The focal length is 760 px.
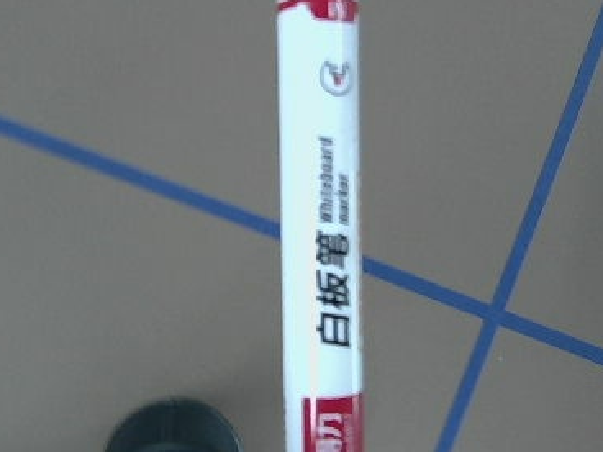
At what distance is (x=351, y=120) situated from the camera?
0.474 ft

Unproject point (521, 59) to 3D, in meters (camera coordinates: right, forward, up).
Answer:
(0.141, 0.491, 0.107)

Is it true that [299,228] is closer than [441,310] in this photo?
Yes

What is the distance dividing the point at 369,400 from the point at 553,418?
12.3 cm

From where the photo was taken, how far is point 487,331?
1.631 feet

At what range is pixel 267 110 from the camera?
469 mm

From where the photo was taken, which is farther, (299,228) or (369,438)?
(369,438)

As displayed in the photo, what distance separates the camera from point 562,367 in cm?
50.6

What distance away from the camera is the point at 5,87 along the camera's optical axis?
0.45 meters

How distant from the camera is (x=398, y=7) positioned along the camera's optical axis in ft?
1.57

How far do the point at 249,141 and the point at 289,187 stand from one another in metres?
0.33

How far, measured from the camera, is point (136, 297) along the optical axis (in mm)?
463

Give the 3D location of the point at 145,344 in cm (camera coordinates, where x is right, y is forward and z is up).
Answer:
(-9.6, 46.5, -7.3)

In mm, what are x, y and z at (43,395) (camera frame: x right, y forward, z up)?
(-156, 458, -103)

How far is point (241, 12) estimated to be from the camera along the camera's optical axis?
0.46 m

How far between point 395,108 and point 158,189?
157mm

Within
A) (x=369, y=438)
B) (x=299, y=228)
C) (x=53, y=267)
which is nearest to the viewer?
(x=299, y=228)

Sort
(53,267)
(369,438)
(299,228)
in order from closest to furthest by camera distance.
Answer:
1. (299,228)
2. (53,267)
3. (369,438)

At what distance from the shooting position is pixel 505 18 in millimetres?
488

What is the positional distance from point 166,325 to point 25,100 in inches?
6.31

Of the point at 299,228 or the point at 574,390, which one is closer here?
the point at 299,228

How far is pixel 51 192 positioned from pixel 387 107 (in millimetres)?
214

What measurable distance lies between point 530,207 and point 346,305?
1.249ft
